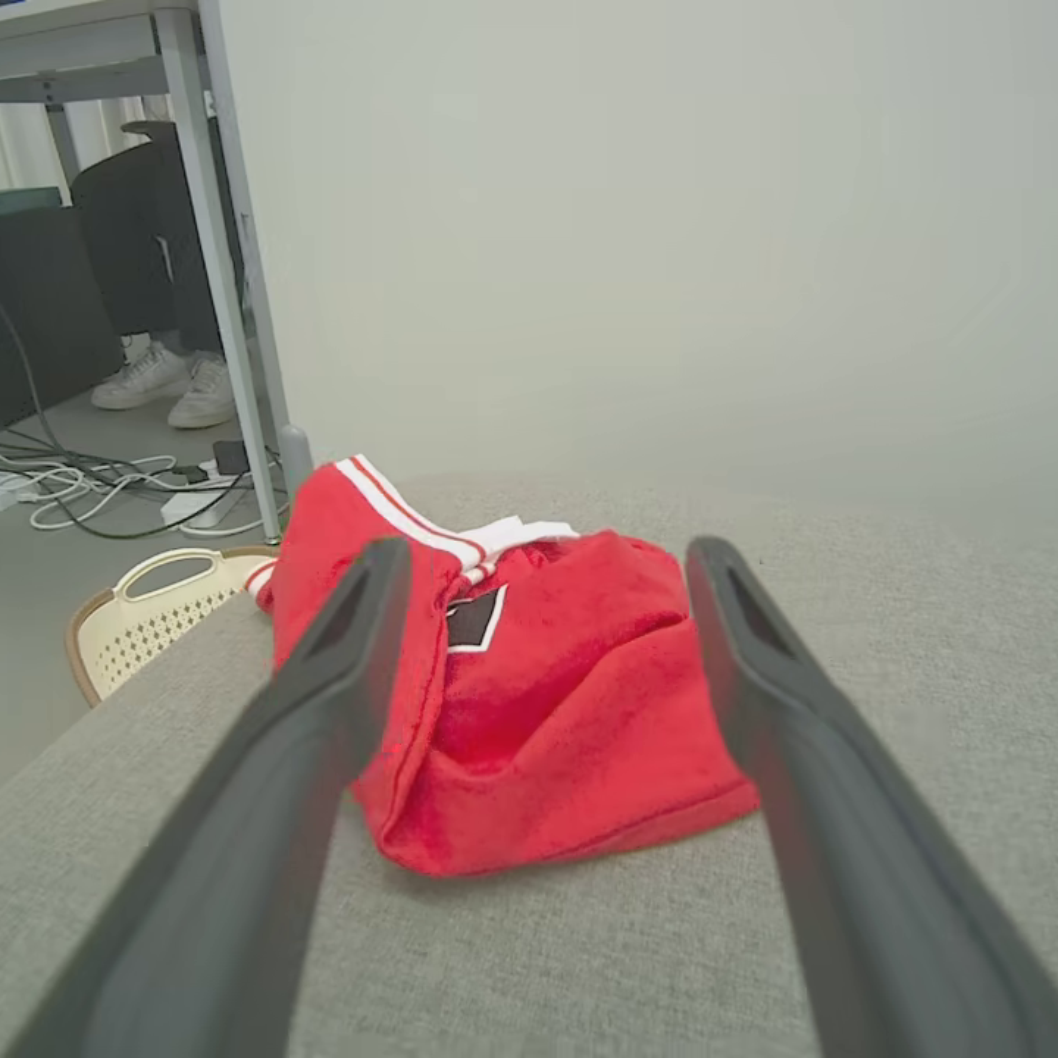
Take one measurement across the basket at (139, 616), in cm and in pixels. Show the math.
True size ≈ 19.7 cm
Edge pixels: (72, 668), (228, 550)
Apparent size = √((228 − 72)² + (668 − 550)²) = 196 px
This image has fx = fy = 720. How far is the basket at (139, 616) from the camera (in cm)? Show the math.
Distance = focal length × true size ÷ apparent size = 720 × 19.7 ÷ 196 = 72.4 cm
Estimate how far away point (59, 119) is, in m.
1.73
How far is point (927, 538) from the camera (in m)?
0.41
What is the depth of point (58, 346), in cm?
170.1
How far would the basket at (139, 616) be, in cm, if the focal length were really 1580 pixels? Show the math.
Distance = focal length × true size ÷ apparent size = 1580 × 19.7 ÷ 196 = 158.8 cm
